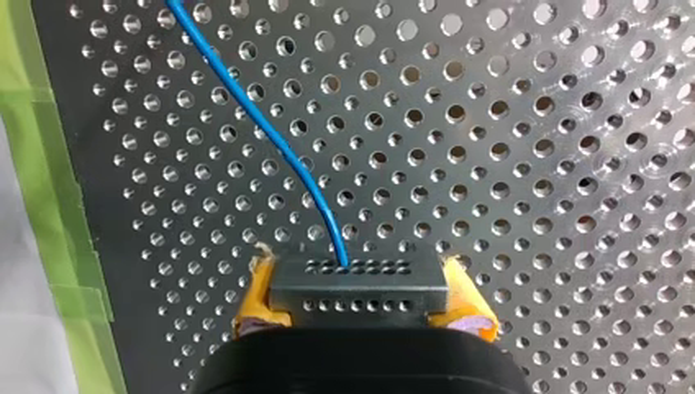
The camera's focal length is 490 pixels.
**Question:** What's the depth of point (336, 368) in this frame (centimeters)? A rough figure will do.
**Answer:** 9 cm

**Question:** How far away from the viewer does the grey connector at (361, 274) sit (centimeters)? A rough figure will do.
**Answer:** 13 cm

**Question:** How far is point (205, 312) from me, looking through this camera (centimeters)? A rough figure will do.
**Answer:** 31 cm

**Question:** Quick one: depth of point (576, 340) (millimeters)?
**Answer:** 271 mm

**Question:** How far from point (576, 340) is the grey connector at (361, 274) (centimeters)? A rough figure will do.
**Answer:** 20 cm

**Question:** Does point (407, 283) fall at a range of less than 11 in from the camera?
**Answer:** Yes

